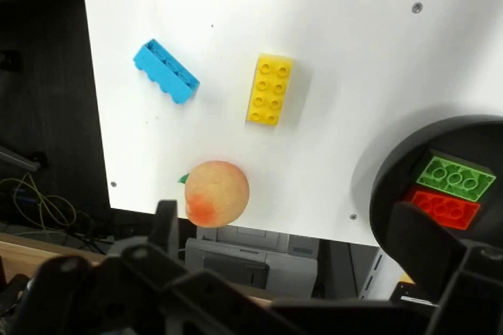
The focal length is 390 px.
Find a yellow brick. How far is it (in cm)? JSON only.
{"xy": [269, 90], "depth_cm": 38.0}
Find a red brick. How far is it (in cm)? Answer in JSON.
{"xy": [445, 209], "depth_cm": 41.2}
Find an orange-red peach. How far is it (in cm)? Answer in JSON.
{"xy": [217, 195], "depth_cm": 40.3}
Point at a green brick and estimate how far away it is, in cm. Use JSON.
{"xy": [456, 176], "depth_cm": 39.5}
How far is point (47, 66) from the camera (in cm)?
134.5
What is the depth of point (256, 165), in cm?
44.8
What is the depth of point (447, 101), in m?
0.371
